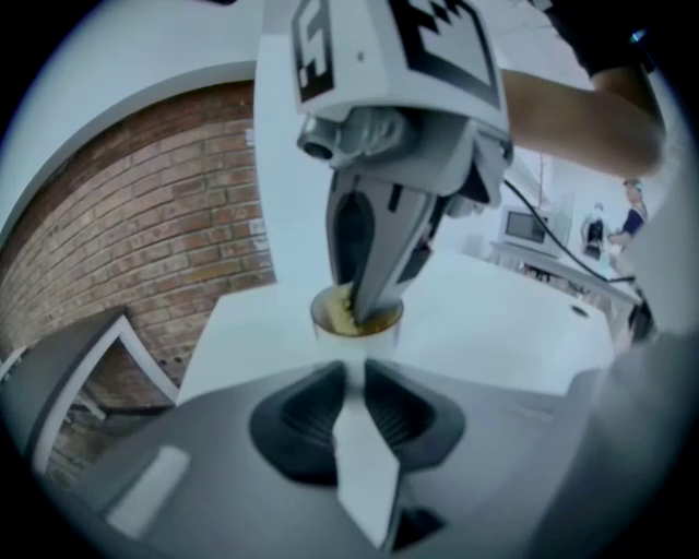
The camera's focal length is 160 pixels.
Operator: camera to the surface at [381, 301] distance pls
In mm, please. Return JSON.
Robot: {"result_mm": 114}
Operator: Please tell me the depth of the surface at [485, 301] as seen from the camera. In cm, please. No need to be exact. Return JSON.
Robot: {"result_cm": 28}
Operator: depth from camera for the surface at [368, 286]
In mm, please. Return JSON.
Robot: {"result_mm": 112}
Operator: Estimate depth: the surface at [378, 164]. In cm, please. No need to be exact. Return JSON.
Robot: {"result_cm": 9}
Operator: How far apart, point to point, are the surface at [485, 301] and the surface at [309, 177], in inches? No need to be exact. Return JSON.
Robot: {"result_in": 19}
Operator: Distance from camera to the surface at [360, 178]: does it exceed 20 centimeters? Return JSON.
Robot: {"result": false}
